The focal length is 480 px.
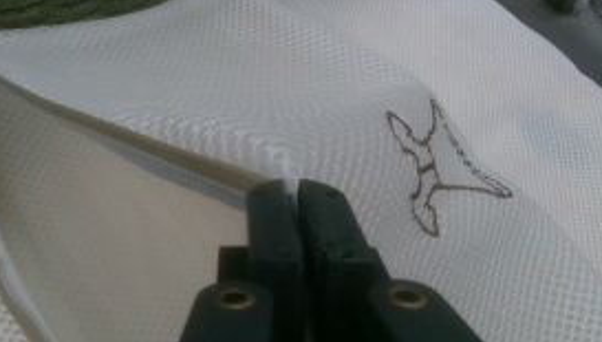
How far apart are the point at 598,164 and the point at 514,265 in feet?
0.55

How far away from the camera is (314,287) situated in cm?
8.1

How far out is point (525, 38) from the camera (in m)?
0.41

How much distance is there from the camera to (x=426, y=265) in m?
0.22

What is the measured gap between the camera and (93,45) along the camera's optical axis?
0.792ft

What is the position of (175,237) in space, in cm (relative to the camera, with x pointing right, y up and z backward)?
(-5.9, -3.1, -21.9)

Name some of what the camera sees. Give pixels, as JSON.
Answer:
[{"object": "mesh bag", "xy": [144, 65]}]

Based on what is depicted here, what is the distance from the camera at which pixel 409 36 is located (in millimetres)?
373

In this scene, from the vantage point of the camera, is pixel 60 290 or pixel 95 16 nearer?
pixel 60 290

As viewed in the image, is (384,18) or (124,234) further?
(384,18)

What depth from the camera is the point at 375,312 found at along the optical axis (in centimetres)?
6.8

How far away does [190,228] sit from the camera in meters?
0.22

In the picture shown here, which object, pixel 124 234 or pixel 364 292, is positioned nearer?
pixel 364 292

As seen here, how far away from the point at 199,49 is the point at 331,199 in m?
0.19

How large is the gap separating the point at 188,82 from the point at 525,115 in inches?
9.46

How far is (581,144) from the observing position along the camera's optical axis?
1.154 ft

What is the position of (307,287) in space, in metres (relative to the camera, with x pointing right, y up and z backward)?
(0.001, -0.020, -0.083)

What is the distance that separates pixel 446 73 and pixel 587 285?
0.608ft
